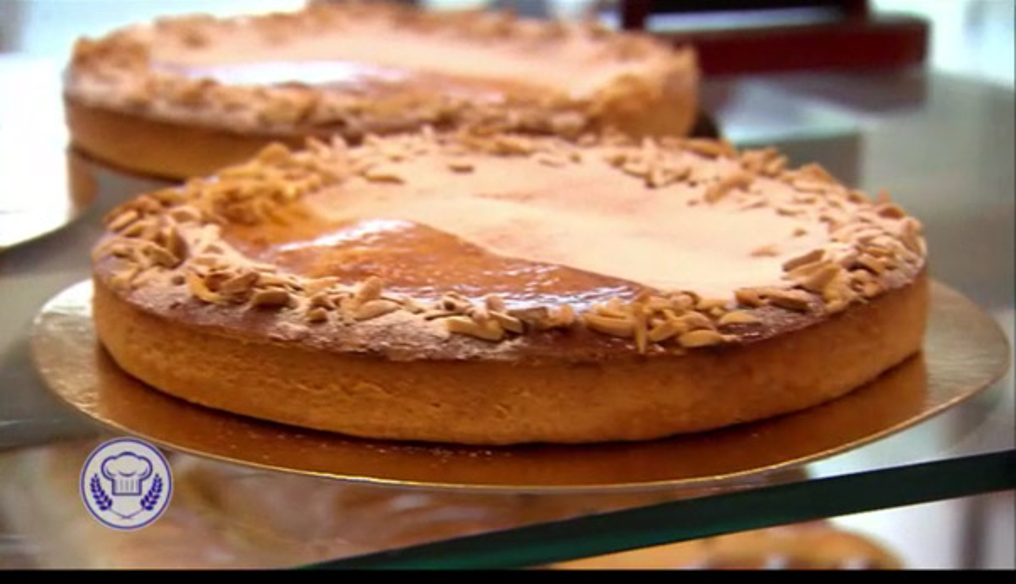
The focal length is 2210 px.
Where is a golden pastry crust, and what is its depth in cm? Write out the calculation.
Pixel: (502, 310)
Opposite edges: (102, 290), (922, 290)
Apparent span = 922 − 102 = 820 px
Actual span ≈ 23.5 cm
Depth = focal length × actual span ÷ apparent span = 2210 × 23.5 ÷ 820 = 63.3 cm
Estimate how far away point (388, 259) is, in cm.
67.8
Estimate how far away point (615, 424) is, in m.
0.601
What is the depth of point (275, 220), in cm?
73.5
